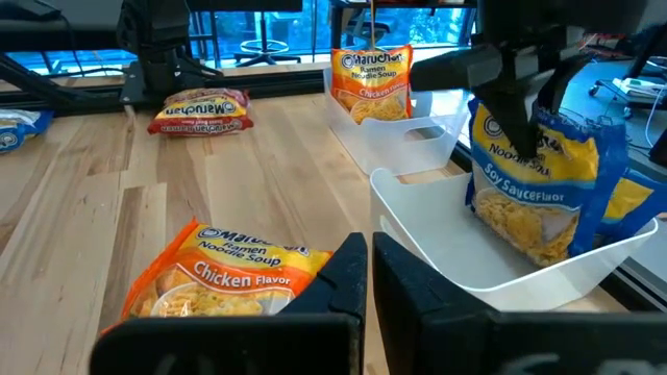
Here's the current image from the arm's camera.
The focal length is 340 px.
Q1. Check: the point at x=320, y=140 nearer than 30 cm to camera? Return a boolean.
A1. false

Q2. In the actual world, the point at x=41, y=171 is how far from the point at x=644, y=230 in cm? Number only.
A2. 59.7

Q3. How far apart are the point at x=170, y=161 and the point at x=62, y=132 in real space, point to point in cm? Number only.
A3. 18.7

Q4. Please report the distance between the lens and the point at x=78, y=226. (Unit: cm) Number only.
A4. 32.8

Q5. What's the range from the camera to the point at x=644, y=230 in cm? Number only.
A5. 24.4

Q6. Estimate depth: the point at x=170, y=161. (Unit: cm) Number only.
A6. 42.7

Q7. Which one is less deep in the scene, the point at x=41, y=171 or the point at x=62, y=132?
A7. point at x=41, y=171

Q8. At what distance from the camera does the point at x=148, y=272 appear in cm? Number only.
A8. 25.3

